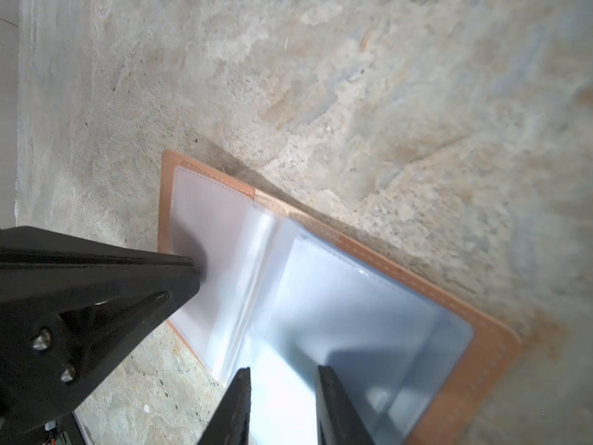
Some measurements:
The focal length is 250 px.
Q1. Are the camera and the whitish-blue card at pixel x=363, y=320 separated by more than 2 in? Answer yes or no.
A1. Yes

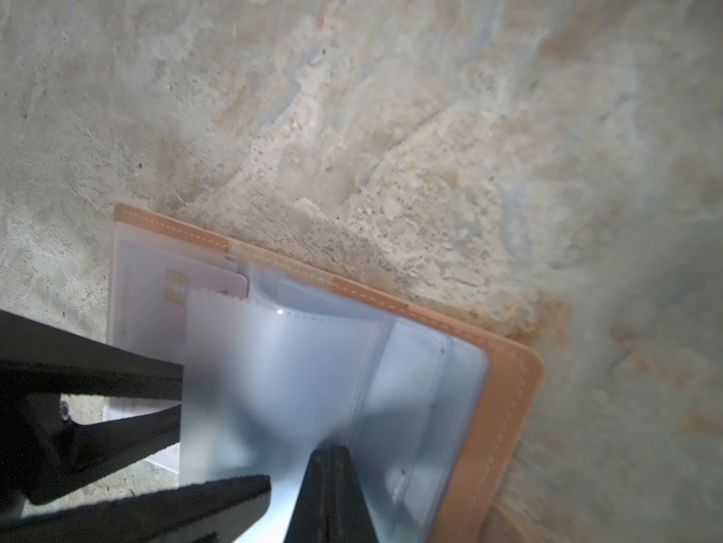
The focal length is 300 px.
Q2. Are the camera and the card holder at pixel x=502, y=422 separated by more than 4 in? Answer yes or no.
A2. No

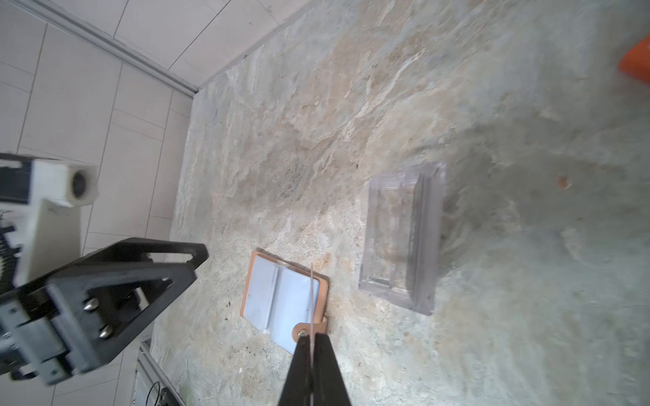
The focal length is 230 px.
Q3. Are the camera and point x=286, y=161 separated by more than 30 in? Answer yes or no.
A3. No

